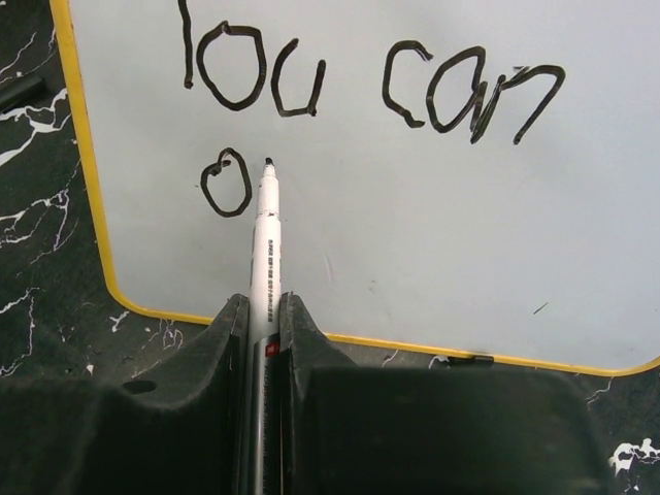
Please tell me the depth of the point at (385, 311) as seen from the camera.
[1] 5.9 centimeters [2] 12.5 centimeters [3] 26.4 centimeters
3

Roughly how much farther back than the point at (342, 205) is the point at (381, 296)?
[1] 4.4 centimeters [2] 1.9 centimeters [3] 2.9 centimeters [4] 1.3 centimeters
1

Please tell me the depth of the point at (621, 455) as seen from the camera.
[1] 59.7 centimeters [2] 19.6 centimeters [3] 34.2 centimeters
3

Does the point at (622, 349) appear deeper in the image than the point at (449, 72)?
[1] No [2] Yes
2

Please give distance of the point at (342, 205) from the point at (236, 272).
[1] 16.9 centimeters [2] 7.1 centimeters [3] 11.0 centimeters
2

